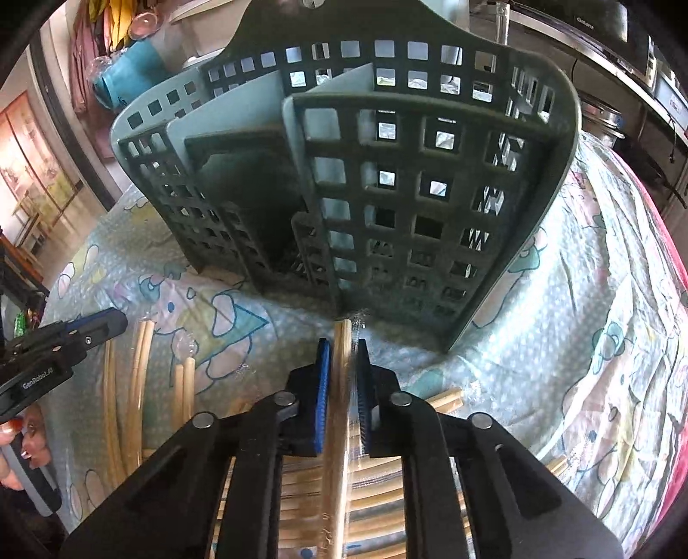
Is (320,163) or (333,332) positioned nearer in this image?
(320,163)

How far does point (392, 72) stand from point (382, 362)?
5.25 inches

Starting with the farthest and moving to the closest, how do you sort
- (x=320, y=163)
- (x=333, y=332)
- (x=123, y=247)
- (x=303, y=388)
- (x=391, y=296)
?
1. (x=123, y=247)
2. (x=333, y=332)
3. (x=391, y=296)
4. (x=303, y=388)
5. (x=320, y=163)

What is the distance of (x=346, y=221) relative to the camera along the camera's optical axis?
0.263 feet

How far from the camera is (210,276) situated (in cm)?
15.6

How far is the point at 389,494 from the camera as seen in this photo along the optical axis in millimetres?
83

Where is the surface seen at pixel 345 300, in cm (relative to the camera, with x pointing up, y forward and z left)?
(-0.8, 12.4, -0.2)

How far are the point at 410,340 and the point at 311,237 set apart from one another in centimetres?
6.8

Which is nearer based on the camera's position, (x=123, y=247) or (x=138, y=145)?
(x=138, y=145)

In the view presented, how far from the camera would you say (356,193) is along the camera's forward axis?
0.070 meters

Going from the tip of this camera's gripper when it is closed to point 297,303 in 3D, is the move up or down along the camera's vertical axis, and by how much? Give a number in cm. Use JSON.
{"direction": "up", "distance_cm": 2.6}

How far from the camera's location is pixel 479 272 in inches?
2.98

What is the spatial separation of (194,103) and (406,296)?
163 millimetres

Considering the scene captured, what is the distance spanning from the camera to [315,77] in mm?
100

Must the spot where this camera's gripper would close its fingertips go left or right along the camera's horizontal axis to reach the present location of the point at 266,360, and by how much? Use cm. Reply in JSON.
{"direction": "left", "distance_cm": 3.8}

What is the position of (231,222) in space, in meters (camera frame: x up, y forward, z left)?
(0.026, 0.107, 0.049)

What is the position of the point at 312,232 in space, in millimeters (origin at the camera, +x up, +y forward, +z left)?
(18, 93, 10)

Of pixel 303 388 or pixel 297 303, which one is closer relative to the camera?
pixel 303 388

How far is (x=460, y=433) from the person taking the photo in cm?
6.3

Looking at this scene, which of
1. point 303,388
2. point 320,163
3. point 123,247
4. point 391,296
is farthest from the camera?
point 123,247

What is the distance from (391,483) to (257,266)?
121mm

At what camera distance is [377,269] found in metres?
0.096

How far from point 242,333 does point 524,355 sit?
0.149m

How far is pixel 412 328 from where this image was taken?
122 millimetres

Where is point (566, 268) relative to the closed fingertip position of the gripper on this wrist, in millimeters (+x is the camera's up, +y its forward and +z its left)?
(47, 3, -152)

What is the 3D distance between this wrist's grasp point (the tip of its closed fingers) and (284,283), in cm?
4.8

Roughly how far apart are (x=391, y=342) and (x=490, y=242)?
0.073 meters
